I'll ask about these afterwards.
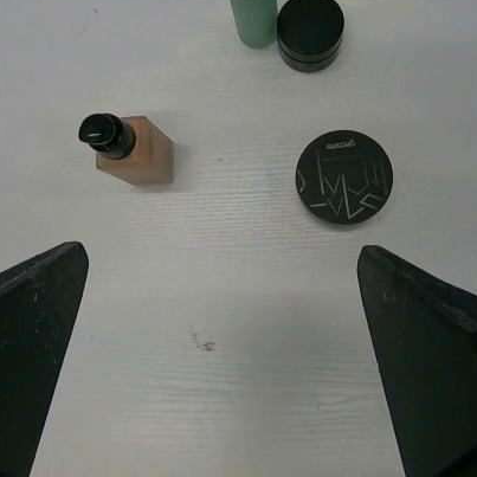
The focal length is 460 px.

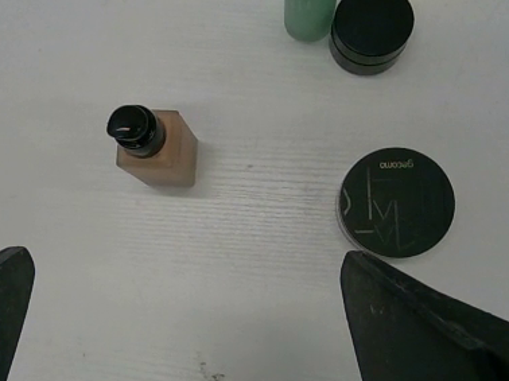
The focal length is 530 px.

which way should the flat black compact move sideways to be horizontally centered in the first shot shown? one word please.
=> Left
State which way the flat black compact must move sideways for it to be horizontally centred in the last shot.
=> Left
